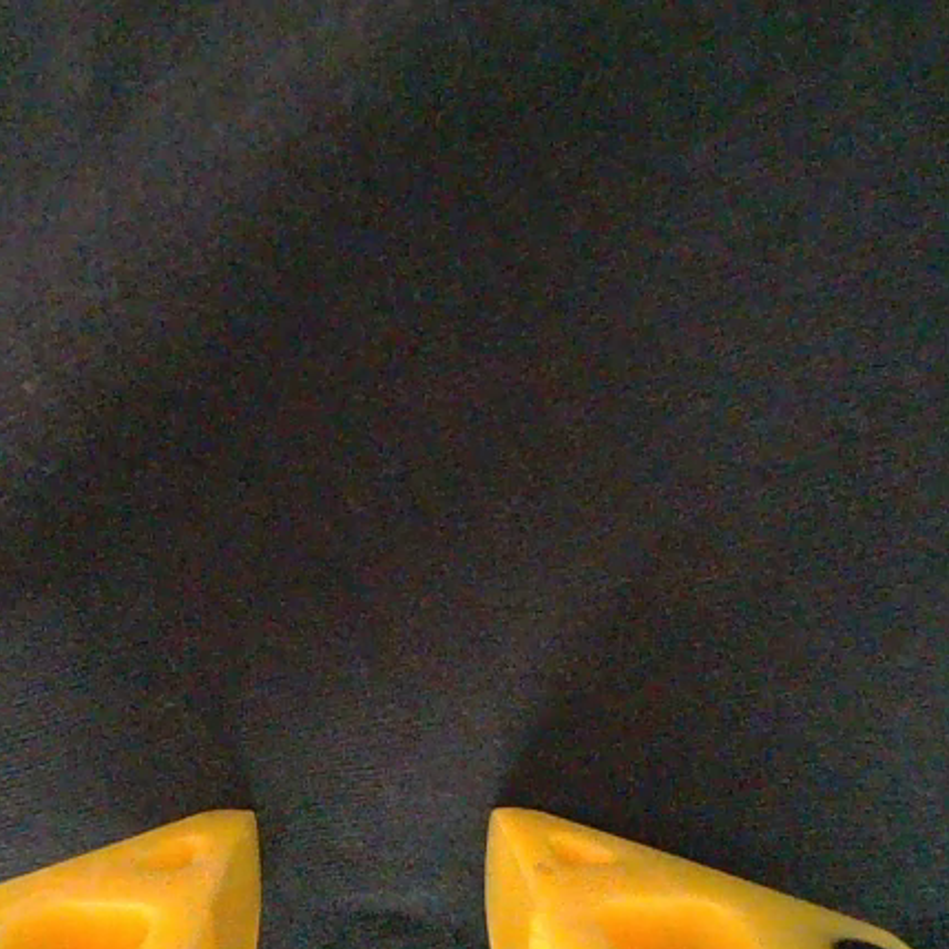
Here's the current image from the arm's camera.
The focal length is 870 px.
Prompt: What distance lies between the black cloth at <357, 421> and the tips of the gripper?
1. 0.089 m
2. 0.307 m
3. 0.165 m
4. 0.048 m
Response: 4. 0.048 m

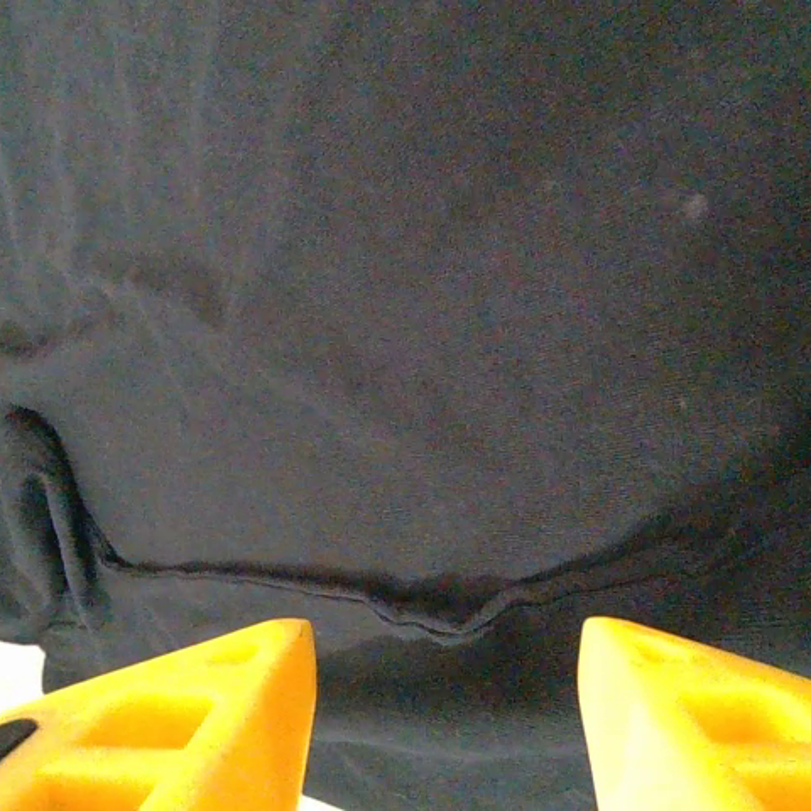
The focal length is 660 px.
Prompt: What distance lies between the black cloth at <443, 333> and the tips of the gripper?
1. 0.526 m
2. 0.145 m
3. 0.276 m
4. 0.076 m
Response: 4. 0.076 m

